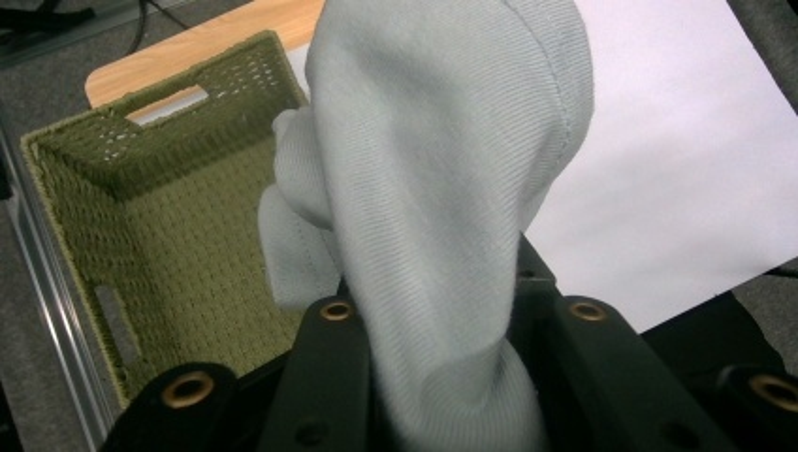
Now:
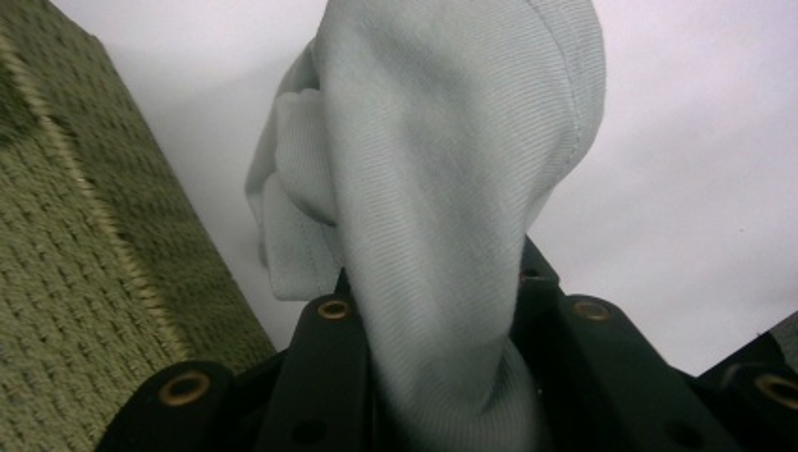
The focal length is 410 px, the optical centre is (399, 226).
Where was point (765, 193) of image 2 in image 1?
[724, 195]
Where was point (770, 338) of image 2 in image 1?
[732, 297]
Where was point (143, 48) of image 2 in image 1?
hidden
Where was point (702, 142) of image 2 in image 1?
[676, 158]
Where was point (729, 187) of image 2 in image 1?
[696, 190]
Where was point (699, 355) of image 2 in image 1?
[670, 304]
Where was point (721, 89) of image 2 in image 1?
[691, 124]
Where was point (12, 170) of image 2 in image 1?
[253, 157]
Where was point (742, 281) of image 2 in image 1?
[705, 256]
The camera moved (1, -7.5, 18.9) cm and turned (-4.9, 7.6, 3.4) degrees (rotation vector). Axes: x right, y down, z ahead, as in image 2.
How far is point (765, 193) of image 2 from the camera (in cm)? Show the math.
Match in image 1: (724, 195)
Lens distortion: small
Without the rotation = (724, 195) rotated by (4.9, -7.6, -3.4) degrees = (643, 147)
Parallax in x = 643 - 765 = -122 px
Pixels from centre = 643 - 399 = 244 px
Depth = (focal length * move right - pixels from centre * move ahead) / parallax = (410 * 1 - 244 * 18.9) / (-122) = (410 - 4611.6) / (-122) = -4201.6 / (-122) = 34.4 cm
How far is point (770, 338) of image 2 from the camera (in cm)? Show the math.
Match in image 1: (732, 297)
Lens distortion: small
Without the rotation = (732, 297) rotated by (4.9, -7.6, -3.4) degrees = (650, 240)
Parallax in x = 650 - 770 = -120 px
Pixels from centre = 650 - 399 = 251 px
Depth = (focal length * move right - pixels from centre * move ahead) / parallax = (410 * 1 - 251 * 18.9) / (-120) = (410 - 4743.9) / (-120) = -4333.9 / (-120) = 36.1 cm
